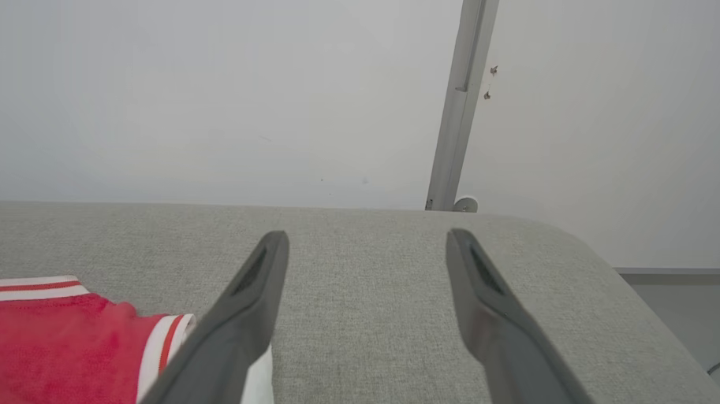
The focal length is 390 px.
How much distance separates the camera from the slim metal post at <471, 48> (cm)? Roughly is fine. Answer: It's about 53 cm away.
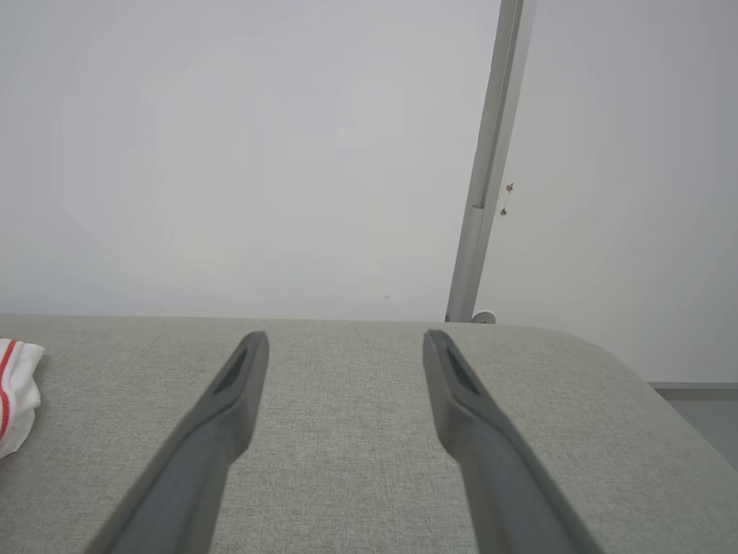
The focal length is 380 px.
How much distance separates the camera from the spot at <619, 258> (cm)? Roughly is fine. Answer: It's about 67 cm away.
